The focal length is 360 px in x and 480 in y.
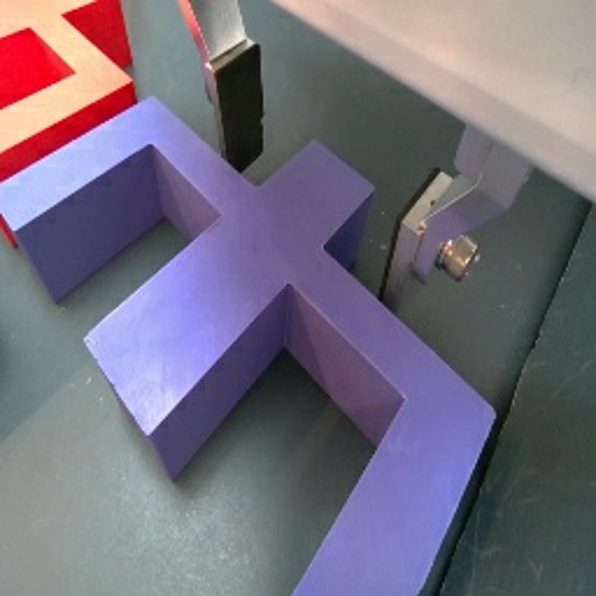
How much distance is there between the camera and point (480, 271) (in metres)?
0.163

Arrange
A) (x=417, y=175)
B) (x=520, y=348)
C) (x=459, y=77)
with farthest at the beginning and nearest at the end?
(x=417, y=175) → (x=520, y=348) → (x=459, y=77)

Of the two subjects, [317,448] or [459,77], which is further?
[317,448]

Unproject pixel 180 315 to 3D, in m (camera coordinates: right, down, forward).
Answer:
(-0.032, 0.004, 0.105)

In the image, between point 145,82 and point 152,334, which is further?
point 145,82

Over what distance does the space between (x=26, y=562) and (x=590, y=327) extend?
0.616 ft

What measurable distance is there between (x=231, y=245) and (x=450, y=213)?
67 millimetres

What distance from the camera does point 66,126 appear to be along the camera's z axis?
0.475 feet

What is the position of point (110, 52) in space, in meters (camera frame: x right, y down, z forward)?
(-0.104, -0.106, 0.207)

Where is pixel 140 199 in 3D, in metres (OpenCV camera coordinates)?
(-0.062, -0.030, 0.149)

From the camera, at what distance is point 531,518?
0.097m

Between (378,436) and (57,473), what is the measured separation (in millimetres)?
101

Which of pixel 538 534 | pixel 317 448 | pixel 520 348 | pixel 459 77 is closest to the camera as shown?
pixel 459 77

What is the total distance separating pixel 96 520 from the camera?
0.106 metres

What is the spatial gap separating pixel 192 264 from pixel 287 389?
0.047 m

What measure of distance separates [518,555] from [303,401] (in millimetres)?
68

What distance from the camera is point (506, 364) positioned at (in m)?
0.141

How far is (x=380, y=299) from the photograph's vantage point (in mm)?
139

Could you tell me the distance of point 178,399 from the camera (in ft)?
0.307

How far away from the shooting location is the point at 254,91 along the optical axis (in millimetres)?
164

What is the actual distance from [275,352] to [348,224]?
44 mm

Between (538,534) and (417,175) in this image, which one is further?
(417,175)

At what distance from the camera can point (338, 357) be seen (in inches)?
4.43
